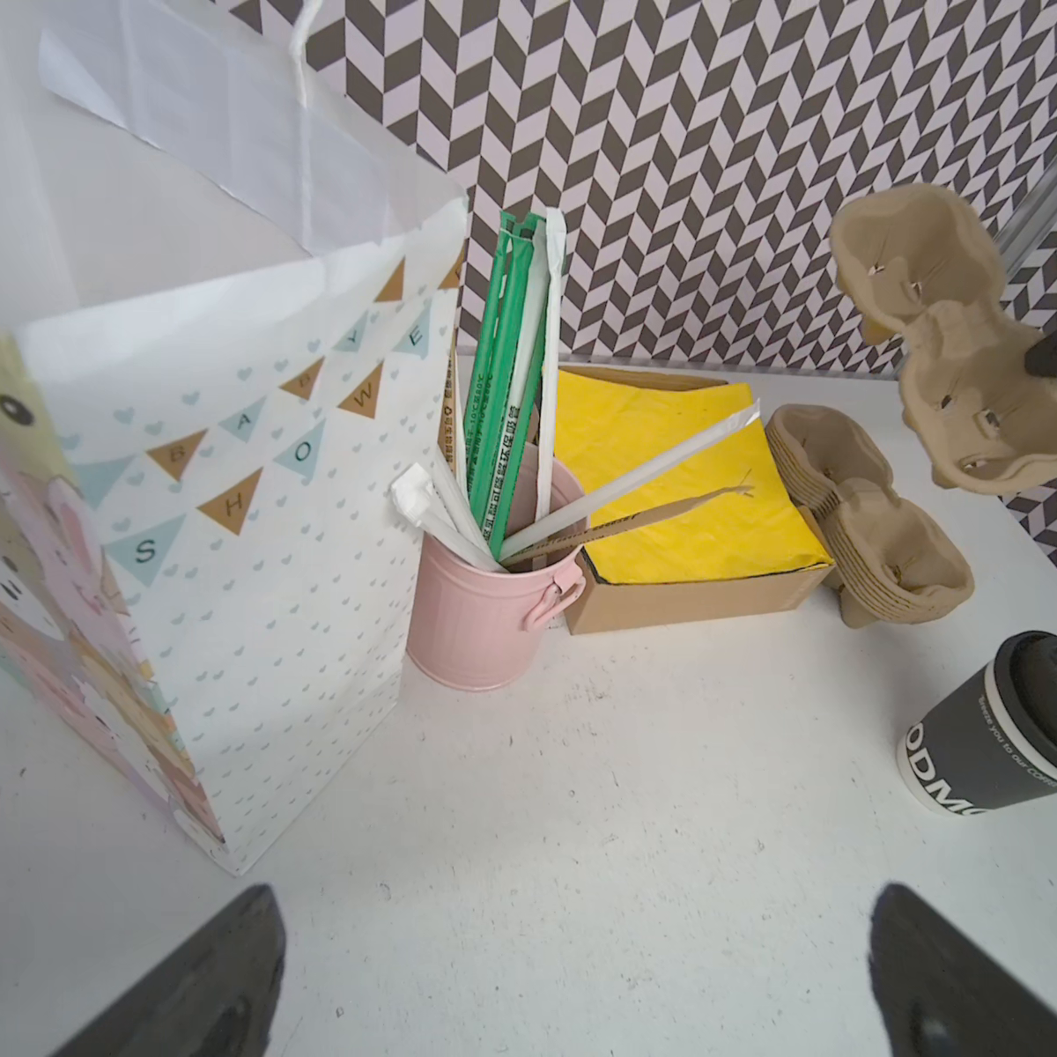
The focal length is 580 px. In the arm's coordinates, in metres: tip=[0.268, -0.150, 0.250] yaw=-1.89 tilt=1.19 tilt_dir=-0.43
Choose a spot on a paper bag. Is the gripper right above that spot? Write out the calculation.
Paper bag: at (121, 438)
Where the gripper would land: (423, 1052)
Offset right in the image ~ -0.085 m
Offset up in the image ~ 0.065 m
Image right, in the arm's axes = (cos(yaw), sin(yaw)) = (cos(-1.89), sin(-1.89)) = (-0.314, -0.949)
Image up, in the arm's axes = (-sin(yaw), cos(yaw)) = (0.949, -0.314)
Move = offset right * image right + offset up * image up = -0.085 * (-0.314, -0.949) + 0.065 * (0.949, -0.314) = (0.088, 0.060) m
Goal = tip + move = (0.268, -0.150) + (0.088, 0.060) = (0.356, -0.090) m
Distance to move = sqrt(0.088**2 + 0.060**2) = 0.107 m
Lined up (within 0.02 m)? 0.107 >= 0.02, so no
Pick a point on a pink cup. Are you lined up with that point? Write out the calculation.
Pink cup: at (478, 614)
Where the gripper would land: (423, 1052)
Offset right in the image ~ 0.000 m
Offset up in the image ~ 0.172 m
Image right, in the arm's axes = (cos(yaw), sin(yaw)) = (cos(-1.89), sin(-1.89)) = (-0.314, -0.949)
Image up, in the arm's axes = (-sin(yaw), cos(yaw)) = (0.949, -0.314)
Move = offset right * image right + offset up * image up = 0.000 * (-0.314, -0.949) + 0.172 * (0.949, -0.314) = (0.163, -0.054) m
Goal = tip + move = (0.268, -0.150) + (0.163, -0.054) = (0.431, -0.204) m
Distance to move = sqrt(0.163**2 + (-0.054)**2) = 0.172 m
Lined up (within 0.02 m)? 0.172 >= 0.02, so no
